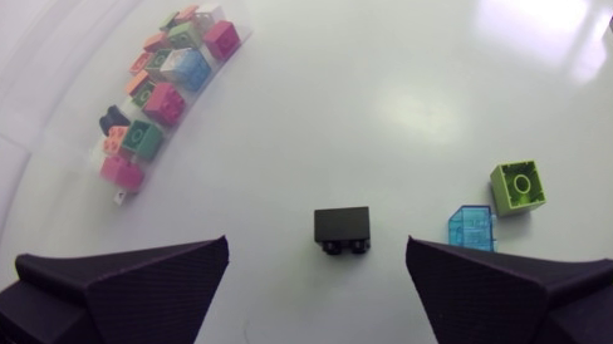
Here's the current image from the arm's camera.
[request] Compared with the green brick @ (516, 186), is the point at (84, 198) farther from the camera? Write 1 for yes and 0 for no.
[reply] 1
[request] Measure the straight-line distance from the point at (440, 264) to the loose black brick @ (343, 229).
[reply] 3 inches
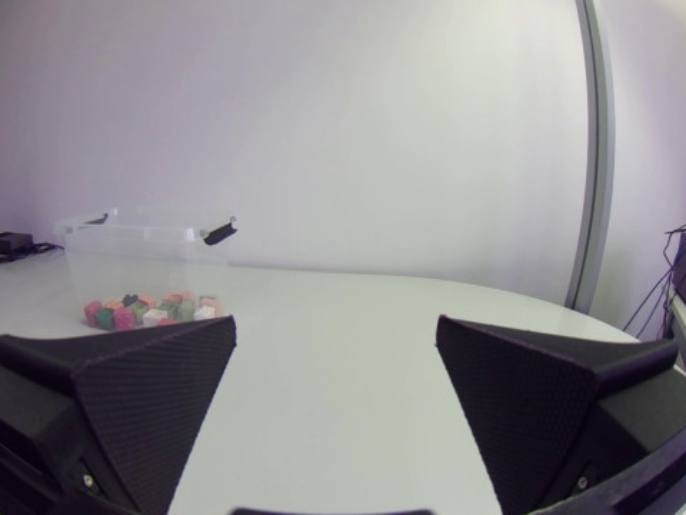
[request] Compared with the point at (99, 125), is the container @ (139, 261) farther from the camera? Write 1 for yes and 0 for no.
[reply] 0
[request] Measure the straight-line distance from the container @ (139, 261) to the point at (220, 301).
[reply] 8 inches
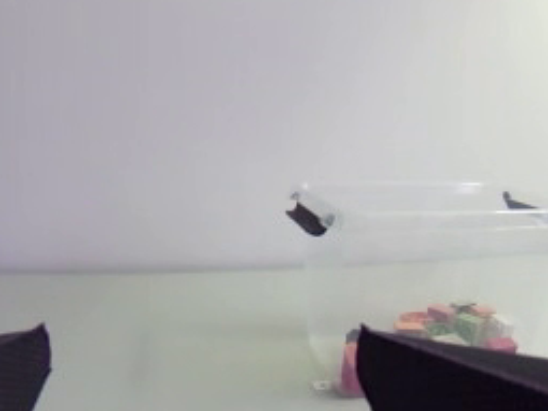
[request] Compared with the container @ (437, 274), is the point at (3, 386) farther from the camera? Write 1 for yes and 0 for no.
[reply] 0
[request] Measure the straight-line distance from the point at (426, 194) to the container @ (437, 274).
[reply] 7 inches
